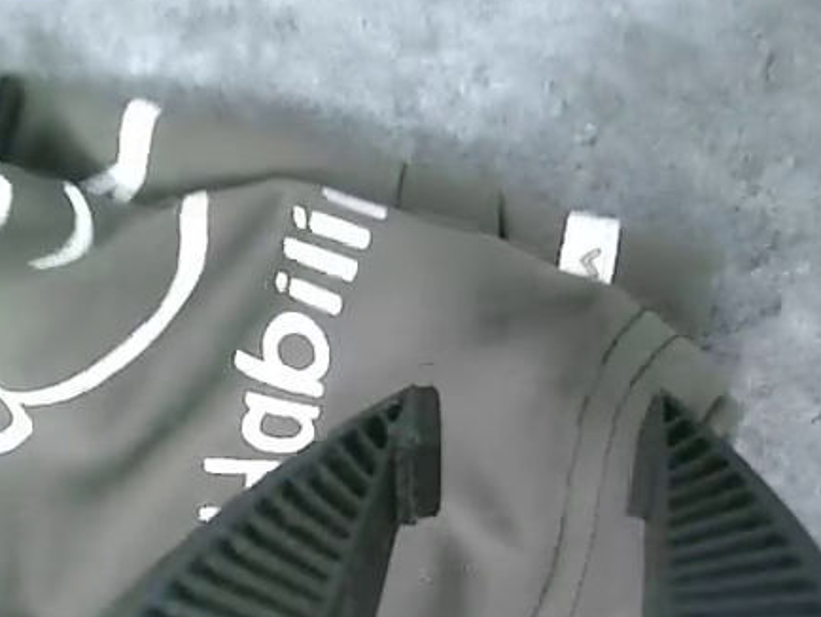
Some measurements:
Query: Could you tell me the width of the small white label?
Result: 0.4 inches.
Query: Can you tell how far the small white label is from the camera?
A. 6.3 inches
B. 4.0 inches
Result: A
